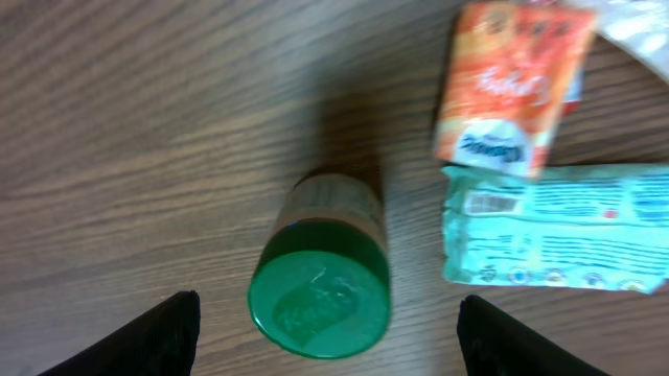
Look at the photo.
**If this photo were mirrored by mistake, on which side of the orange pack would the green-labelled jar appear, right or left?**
Right.

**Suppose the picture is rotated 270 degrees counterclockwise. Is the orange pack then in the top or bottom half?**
Bottom.

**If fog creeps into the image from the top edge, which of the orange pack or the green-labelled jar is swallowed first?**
The orange pack.

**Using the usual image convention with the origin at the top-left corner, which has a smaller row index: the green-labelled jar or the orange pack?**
The orange pack.

